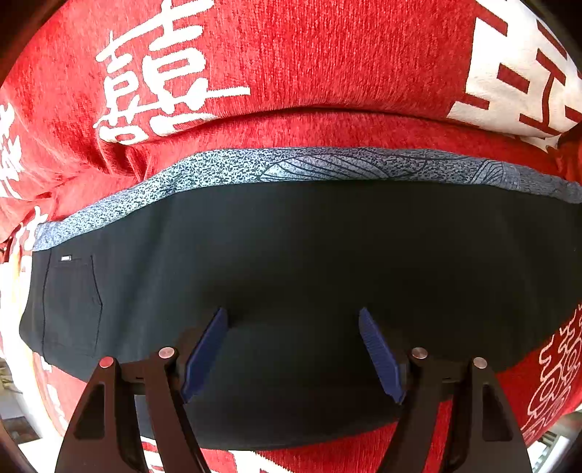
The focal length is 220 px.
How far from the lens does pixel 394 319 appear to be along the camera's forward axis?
12.0cm

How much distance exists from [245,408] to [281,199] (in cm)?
14.3

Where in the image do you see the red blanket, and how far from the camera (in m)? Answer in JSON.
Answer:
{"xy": [327, 73], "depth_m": 0.128}

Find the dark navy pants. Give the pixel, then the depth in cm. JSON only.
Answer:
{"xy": [291, 262], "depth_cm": 13.9}

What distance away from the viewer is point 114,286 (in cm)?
15.7

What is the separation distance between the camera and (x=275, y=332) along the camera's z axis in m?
0.128

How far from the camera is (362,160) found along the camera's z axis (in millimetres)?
138

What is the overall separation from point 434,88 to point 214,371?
27.8cm

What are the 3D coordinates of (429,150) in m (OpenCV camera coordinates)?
(0.102, -0.072, 0.134)

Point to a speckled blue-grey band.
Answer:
(291, 165)

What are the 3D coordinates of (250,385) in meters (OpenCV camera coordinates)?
(-0.027, 0.087, 0.120)

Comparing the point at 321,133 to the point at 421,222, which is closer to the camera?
the point at 421,222

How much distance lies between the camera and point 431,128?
0.168 metres

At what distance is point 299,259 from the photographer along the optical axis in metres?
0.139

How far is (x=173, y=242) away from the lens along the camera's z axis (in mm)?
156

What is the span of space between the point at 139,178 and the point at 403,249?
0.933 feet

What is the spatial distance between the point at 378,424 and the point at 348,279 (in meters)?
0.099

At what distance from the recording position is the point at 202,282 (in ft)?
0.473

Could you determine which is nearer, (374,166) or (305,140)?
(374,166)
